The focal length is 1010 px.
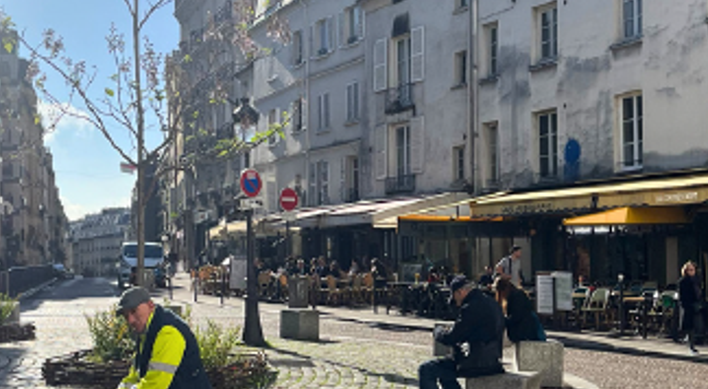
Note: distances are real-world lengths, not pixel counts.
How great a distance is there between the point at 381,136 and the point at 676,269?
1560 cm

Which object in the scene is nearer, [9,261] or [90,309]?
[90,309]

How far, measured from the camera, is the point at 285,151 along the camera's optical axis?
45.5 meters

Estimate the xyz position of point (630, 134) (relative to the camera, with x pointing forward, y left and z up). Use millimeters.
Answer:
(24654, -6647, 1431)

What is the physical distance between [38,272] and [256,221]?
23052 mm

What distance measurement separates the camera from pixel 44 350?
15815mm

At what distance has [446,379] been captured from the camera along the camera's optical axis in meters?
8.97

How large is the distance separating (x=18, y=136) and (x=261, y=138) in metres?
70.6

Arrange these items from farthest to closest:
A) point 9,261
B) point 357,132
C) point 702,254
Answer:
point 9,261, point 357,132, point 702,254

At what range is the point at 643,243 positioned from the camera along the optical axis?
76.6 feet

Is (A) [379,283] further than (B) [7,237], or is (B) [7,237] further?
(B) [7,237]

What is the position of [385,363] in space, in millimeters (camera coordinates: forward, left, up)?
(13753, -432, -2324)

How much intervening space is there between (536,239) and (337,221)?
5452 millimetres

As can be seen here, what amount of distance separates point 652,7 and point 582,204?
5.71 m

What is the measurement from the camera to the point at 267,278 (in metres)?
34.1

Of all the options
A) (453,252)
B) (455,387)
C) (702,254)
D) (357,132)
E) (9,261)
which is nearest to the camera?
(455,387)

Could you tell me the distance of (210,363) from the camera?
1073 centimetres

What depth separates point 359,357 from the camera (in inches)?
574

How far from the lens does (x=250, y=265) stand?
1540cm

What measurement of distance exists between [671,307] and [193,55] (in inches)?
389

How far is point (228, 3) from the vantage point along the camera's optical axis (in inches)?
2142

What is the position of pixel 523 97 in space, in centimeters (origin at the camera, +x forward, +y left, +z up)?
(2819, -466, 267)

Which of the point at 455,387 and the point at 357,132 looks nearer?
the point at 455,387
